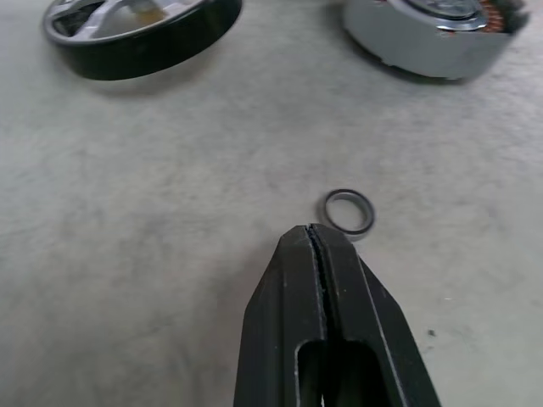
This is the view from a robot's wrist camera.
[INFO] additional distance point [16, 98] beyond point [512, 331]: 1.1 inches
[INFO] point [20, 311] depth: 3.5 inches
[INFO] depth reading for point [268, 291]: 2.7 inches
[INFO] point [489, 150] or point [125, 305] in front: Point [125, 305]
[INFO] point [227, 298] range from camera: 3.8 inches
